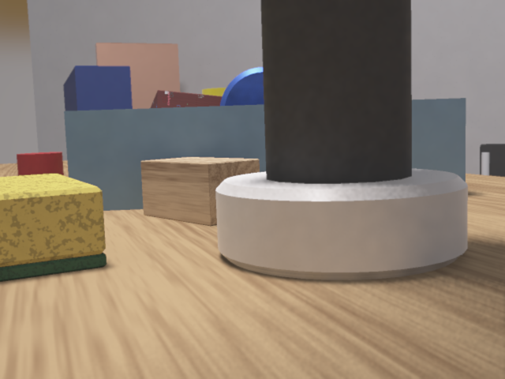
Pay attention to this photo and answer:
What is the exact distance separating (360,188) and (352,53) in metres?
0.056

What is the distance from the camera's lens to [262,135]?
0.440 m

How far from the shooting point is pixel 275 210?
22.6 centimetres

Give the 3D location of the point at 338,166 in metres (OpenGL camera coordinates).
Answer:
(0.035, 0.009, -0.239)

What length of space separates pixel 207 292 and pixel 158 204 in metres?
0.189

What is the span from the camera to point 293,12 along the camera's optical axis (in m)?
0.240

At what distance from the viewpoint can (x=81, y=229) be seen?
0.826ft

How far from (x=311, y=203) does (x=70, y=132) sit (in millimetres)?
269

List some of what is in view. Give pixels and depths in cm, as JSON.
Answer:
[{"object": "block", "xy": [188, 186], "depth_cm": 36.8}]

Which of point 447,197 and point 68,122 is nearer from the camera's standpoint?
point 447,197

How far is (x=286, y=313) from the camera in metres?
0.188

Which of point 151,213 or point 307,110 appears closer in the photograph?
point 307,110

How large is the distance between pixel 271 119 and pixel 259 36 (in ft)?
12.485

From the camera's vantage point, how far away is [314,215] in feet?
0.722

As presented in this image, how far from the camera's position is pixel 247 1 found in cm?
395.8

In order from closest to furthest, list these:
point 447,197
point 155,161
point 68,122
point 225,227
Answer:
1. point 447,197
2. point 225,227
3. point 155,161
4. point 68,122

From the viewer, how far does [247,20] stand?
397.5 centimetres

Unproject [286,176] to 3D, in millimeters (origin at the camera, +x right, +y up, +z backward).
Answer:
(15, 6, -251)
